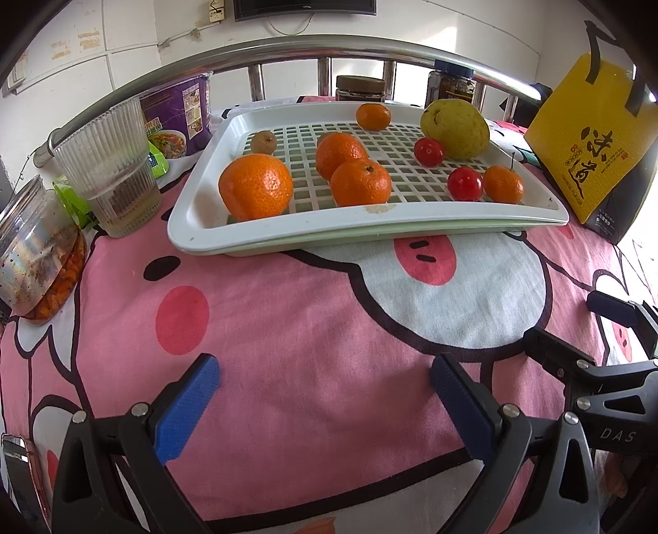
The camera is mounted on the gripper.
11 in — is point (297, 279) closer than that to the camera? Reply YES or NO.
YES

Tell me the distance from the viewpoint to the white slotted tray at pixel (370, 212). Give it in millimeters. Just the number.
118

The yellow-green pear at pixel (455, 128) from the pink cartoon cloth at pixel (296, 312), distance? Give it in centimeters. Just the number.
21.8

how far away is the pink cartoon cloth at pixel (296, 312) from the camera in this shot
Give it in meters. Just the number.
0.128

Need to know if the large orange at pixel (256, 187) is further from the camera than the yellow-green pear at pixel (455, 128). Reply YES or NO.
NO

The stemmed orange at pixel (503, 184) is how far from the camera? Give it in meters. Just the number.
0.154

